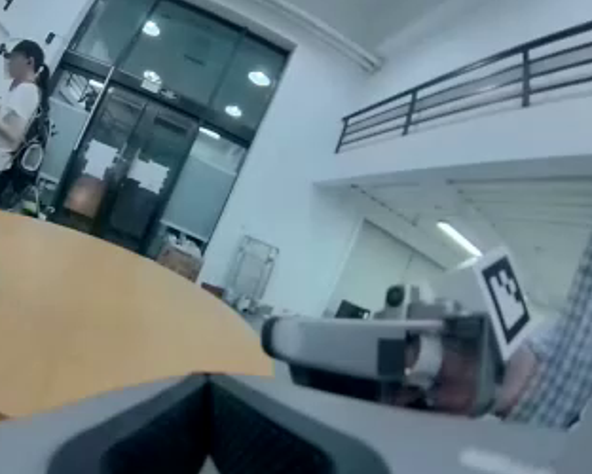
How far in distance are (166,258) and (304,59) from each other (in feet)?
12.35

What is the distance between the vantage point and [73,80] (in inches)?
123.23

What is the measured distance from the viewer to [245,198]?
4.14 m

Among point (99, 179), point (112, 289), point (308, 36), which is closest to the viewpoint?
point (112, 289)

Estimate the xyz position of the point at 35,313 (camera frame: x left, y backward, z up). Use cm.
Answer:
(38.4, -30.4, -12.5)

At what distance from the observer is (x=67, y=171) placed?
3.18 metres

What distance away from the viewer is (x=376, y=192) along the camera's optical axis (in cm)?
454.7

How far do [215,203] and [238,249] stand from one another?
31.24 inches

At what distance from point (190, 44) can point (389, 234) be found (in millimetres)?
4589

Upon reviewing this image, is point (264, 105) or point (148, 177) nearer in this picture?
point (148, 177)

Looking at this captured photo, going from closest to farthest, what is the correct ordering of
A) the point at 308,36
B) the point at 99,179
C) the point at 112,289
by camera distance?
the point at 112,289, the point at 99,179, the point at 308,36

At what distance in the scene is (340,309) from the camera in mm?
4835

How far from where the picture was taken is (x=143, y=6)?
3411mm

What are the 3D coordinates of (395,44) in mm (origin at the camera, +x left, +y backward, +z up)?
(-1664, -4009, 2809)

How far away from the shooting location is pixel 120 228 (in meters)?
3.63

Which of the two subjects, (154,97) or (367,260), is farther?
(367,260)

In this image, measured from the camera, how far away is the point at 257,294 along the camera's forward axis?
4263 millimetres

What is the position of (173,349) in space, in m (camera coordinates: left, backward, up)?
(0.216, -0.477, -0.216)

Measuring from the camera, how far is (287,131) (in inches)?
168.64

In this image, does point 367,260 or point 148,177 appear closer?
point 148,177

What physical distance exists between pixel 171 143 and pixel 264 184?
5.062 ft

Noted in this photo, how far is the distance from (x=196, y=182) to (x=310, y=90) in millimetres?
2316

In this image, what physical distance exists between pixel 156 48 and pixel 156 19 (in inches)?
21.53
